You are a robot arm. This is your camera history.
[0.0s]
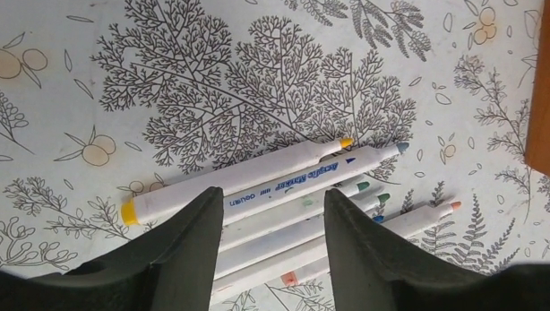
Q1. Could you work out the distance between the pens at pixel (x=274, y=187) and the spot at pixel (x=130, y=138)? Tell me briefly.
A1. I'd say 7.0 cm.

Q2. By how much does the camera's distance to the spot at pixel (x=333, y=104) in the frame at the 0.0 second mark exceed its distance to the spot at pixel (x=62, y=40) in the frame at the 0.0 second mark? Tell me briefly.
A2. Around 3.9 cm, I think.

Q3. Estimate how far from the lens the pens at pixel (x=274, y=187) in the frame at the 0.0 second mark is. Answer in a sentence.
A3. The pens at pixel (x=274, y=187) in the frame at the 0.0 second mark sits about 18.8 cm away.

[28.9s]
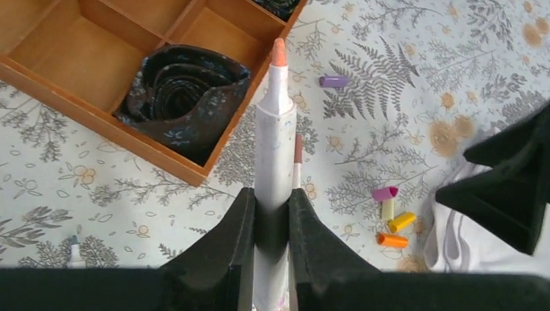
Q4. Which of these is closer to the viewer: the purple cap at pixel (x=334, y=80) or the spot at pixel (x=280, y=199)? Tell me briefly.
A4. The nearer one is the spot at pixel (x=280, y=199).

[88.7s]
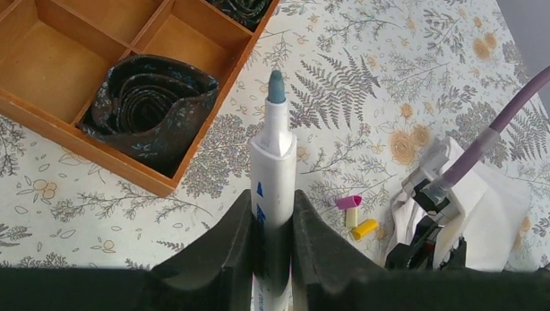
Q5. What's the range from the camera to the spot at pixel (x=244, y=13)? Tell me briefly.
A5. Roughly 37.2 cm from the viewpoint.

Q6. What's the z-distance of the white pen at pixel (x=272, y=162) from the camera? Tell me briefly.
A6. 9.8 cm.

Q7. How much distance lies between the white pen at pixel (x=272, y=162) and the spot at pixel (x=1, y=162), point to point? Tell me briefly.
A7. Close to 29.4 cm.

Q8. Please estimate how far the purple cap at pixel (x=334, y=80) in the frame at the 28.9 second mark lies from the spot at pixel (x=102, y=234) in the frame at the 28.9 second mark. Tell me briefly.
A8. Just about 27.8 cm.

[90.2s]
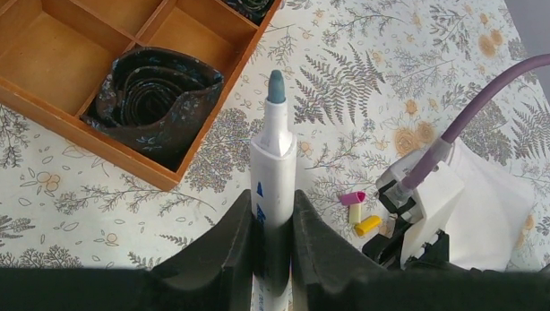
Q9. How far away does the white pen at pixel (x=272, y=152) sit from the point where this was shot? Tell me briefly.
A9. 9.8 cm, roughly.

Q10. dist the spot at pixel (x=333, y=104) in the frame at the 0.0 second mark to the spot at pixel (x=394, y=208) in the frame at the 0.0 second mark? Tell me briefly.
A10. I'd say 7.6 cm.

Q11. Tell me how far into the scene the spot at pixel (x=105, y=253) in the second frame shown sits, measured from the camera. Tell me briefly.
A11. It's roughly 31.4 cm from the lens.

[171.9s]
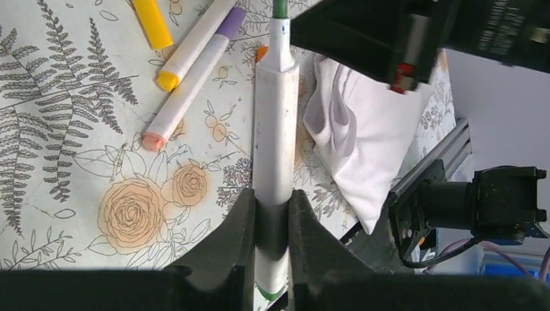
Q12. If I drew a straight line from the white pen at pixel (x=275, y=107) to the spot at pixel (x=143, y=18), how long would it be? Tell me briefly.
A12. Estimated: 14.6 cm.

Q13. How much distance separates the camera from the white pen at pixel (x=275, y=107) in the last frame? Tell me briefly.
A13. Roughly 10.9 cm from the viewpoint.

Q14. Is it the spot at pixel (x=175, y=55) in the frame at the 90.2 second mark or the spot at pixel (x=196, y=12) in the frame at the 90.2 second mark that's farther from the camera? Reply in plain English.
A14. The spot at pixel (x=196, y=12) in the frame at the 90.2 second mark, by depth.

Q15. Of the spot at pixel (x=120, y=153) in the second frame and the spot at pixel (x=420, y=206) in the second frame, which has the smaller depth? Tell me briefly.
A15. Closer: the spot at pixel (x=120, y=153) in the second frame

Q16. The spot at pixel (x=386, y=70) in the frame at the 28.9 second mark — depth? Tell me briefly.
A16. 46.7 cm from the camera.

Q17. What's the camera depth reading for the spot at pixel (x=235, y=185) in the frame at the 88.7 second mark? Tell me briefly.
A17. I'd estimate 38.1 cm.

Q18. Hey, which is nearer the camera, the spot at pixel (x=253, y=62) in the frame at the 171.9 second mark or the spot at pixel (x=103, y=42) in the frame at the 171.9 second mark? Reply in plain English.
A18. The spot at pixel (x=103, y=42) in the frame at the 171.9 second mark, it seems.

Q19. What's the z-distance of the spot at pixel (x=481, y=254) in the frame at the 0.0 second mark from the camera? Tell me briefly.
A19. Approximately 25.4 cm.

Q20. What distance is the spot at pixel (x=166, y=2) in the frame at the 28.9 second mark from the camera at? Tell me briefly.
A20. Maybe 38.3 cm.

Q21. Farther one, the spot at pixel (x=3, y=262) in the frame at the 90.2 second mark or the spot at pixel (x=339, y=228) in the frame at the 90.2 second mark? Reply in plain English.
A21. Probably the spot at pixel (x=339, y=228) in the frame at the 90.2 second mark.

